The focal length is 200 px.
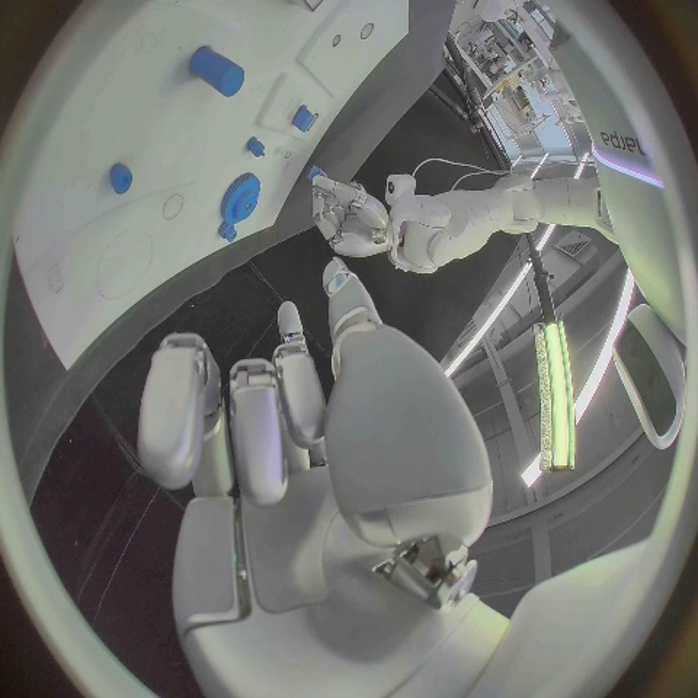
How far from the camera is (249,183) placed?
0.197 meters

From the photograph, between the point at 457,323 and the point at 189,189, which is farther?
the point at 457,323

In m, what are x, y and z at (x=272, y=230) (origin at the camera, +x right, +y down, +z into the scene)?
(-0.165, -0.222, 0.409)

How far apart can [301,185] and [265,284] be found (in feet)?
1.555

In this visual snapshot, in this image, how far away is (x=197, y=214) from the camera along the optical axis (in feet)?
0.540

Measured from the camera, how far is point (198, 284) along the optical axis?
0.269 meters

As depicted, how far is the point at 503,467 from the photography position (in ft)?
6.270

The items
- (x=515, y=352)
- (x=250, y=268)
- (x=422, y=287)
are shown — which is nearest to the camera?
(x=250, y=268)

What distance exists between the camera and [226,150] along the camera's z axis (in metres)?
0.137

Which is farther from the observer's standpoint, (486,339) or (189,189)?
(486,339)

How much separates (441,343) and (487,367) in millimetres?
1843

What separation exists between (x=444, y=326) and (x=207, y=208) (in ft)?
4.399

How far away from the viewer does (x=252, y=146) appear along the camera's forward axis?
0.157 meters

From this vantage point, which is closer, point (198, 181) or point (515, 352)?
point (198, 181)

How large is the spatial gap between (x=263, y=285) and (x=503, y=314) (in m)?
3.455

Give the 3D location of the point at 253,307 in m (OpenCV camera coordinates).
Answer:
(-0.375, -0.140, 0.766)

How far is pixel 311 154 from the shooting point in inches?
11.43

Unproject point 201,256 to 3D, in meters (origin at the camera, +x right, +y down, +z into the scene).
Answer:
(-0.204, -0.106, 0.226)

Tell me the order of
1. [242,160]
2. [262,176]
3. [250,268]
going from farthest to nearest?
[250,268]
[262,176]
[242,160]

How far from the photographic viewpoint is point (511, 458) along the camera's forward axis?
1.889 meters

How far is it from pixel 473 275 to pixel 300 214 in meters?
1.223

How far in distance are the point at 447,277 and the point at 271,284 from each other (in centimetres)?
103.9

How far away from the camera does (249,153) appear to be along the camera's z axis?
0.169 m
